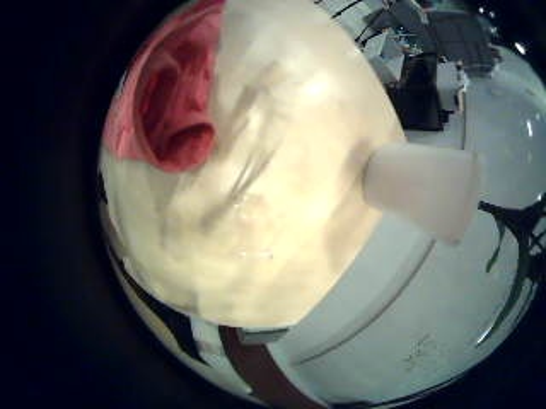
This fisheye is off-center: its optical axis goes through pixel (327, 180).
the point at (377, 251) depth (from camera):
0.68 metres
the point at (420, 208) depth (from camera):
0.17 metres
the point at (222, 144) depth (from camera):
0.12 metres
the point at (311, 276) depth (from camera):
0.26 metres
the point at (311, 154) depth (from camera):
0.19 metres
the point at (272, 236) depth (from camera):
0.18 metres
